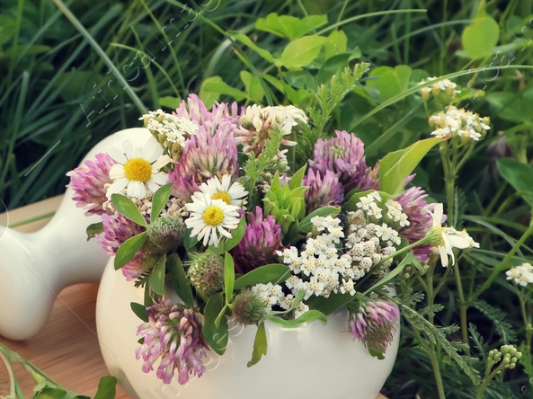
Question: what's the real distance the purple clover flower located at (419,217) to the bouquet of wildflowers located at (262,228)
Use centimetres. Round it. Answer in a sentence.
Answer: I get 6 cm.

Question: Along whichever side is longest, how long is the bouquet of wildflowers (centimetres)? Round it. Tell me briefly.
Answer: 14 cm end to end.

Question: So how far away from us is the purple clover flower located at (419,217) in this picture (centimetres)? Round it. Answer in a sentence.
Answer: It's about 60 cm away.

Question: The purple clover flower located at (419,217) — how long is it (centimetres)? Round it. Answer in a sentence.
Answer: That's around 3 cm.

